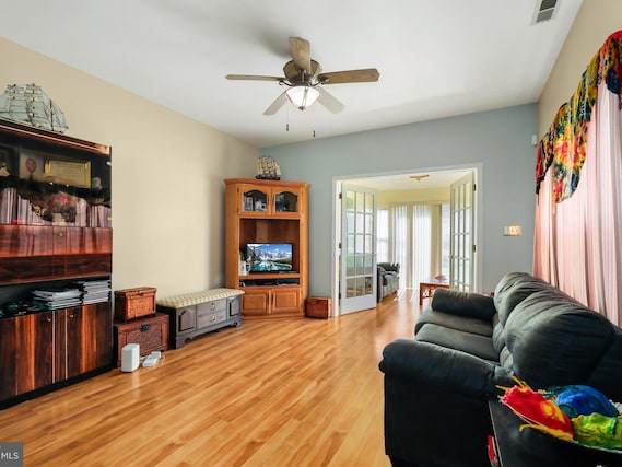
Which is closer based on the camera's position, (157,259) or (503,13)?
(503,13)

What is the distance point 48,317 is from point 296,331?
2624mm

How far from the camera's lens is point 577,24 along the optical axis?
89.3 inches

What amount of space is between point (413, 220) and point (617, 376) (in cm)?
724

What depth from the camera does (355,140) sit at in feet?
15.7

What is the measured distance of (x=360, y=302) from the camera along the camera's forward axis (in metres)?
5.34

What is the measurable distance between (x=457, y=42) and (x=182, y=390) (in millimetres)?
3576

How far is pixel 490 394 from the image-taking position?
1.48 m

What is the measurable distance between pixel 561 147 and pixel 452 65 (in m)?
1.19

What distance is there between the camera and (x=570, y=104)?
2228mm

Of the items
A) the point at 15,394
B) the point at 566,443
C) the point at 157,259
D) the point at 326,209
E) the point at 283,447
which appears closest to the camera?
the point at 566,443

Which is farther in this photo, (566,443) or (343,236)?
(343,236)

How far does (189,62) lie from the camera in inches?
110

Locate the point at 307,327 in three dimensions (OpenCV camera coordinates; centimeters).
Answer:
(-5, 129, 431)

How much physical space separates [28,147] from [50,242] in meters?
0.74

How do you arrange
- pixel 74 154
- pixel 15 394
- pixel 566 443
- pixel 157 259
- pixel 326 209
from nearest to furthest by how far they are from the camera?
pixel 566 443 < pixel 15 394 < pixel 74 154 < pixel 157 259 < pixel 326 209

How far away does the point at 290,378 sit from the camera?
2.71 metres

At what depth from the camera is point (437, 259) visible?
26.2 ft

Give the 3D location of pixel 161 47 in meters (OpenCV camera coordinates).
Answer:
(-1.26, -1.55, 2.56)

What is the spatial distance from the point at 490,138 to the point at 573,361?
337cm

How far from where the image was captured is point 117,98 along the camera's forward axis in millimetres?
3215

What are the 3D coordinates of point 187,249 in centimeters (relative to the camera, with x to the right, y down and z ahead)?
(-165, 22, 411)
